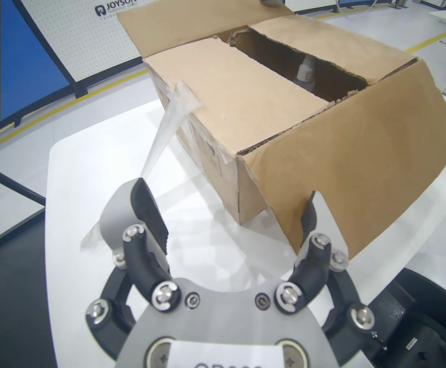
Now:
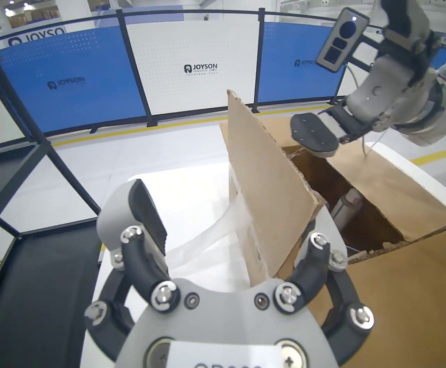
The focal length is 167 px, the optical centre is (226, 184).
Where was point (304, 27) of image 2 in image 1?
out of view
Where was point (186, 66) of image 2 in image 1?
[97, 8]
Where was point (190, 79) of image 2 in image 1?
[108, 23]
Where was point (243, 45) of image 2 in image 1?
out of view
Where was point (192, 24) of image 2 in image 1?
out of view
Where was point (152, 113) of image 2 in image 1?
[75, 79]
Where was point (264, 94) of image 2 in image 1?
hidden
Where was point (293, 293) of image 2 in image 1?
on the gripper
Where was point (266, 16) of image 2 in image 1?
out of view
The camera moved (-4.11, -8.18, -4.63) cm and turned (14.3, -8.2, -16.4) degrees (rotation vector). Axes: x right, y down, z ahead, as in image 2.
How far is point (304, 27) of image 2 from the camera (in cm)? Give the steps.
Same point in image 1: out of view, so can't triangulate
Depth ≈ 189.6 cm
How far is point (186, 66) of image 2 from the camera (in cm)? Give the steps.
Same point in image 1: (97, 8)
Lens distortion: too large to triangulate
Depth ≈ 194.6 cm
